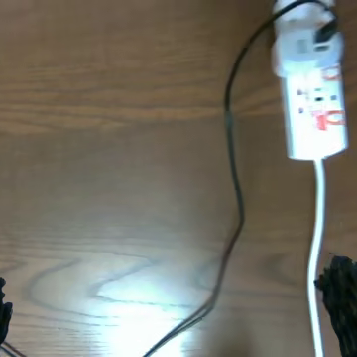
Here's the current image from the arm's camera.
depth to the charger at <235, 188> (millimetres): 432
camera range to the point at <10, 51> (millimetres): 440
the socket at <311, 89> camera range (millimetres): 406
sensor-to-point at <69, 267> distance (millimetres): 434
